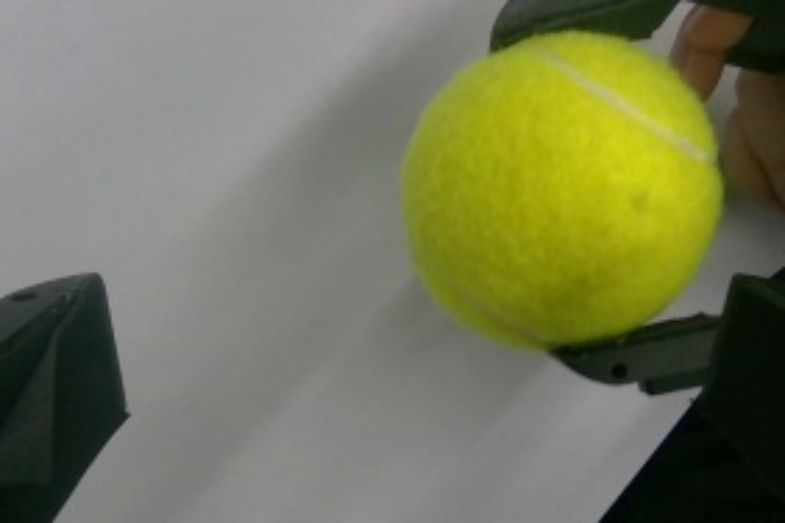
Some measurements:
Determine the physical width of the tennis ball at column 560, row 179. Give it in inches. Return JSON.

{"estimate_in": 2.3}

